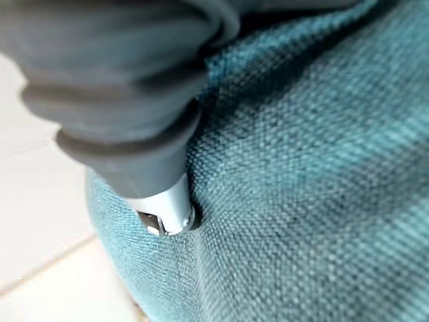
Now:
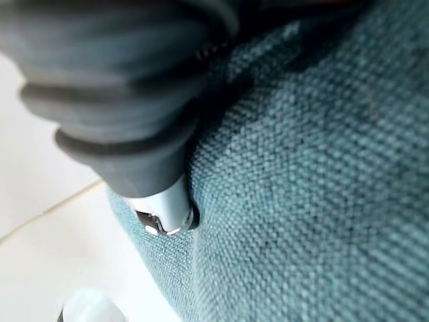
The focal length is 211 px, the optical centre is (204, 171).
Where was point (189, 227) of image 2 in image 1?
on the gripper
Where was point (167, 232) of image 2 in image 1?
on the gripper
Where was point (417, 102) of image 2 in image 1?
out of view
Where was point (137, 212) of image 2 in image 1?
on the gripper
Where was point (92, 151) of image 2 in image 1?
on the gripper
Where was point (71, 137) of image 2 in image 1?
on the gripper
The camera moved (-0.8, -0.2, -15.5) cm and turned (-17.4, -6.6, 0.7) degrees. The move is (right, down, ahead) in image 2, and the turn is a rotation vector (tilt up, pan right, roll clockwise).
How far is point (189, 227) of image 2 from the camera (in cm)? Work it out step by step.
In image 1: it moves with the camera, so can't triangulate
Depth by eye ≈ 8.6 cm
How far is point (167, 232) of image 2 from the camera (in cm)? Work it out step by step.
In image 1: it moves with the camera, so can't triangulate
Depth by eye ≈ 8.4 cm
